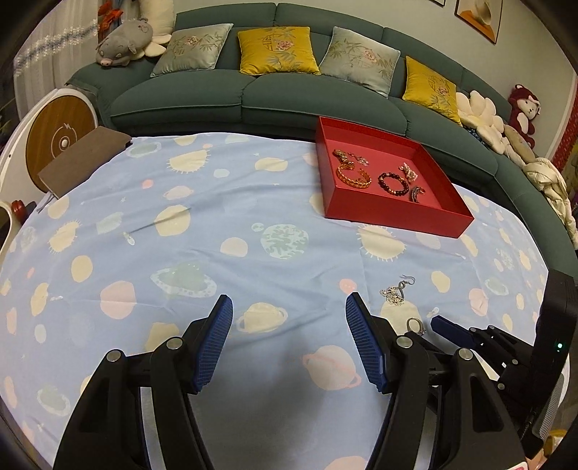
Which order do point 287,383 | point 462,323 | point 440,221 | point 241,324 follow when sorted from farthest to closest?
1. point 440,221
2. point 462,323
3. point 241,324
4. point 287,383

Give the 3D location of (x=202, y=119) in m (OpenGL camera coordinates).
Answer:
(-0.367, 0.517, -0.781)

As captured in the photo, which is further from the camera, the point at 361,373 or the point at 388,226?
the point at 388,226

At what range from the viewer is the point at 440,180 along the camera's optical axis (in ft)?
1.119

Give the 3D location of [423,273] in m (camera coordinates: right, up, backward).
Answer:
(0.165, -0.038, -0.242)

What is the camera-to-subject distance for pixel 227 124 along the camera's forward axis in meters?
0.835

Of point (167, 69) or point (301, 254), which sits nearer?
point (301, 254)

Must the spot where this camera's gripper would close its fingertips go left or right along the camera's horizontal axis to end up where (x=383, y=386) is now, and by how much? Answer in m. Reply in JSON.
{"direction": "right", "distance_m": 0.033}

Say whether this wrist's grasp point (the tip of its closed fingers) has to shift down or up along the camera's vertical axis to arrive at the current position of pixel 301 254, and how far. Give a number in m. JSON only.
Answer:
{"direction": "up", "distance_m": 0.023}

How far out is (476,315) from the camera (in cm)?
21.0

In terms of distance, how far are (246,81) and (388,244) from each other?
92.2 cm

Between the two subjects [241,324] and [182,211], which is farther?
[182,211]

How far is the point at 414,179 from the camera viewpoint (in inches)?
14.08

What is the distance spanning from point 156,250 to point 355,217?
23.9 centimetres

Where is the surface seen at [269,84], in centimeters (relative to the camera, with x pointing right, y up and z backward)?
(-8.6, 65.8, -75.9)

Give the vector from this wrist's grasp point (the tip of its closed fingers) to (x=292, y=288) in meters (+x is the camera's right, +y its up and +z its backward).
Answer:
(0.002, -0.008, -0.081)

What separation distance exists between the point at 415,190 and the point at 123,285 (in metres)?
0.446

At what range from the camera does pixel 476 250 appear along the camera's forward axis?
0.287 meters

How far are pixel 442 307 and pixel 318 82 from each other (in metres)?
1.010

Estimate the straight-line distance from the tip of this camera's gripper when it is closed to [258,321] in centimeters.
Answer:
7.0

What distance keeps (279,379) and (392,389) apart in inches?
4.77

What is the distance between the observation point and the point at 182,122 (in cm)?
79.3

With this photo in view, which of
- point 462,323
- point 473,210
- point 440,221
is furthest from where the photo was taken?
point 473,210

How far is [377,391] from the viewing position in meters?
0.155

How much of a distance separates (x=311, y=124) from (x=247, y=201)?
0.680 metres

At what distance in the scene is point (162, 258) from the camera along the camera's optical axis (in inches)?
8.18

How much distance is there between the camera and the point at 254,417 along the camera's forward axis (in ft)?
0.438
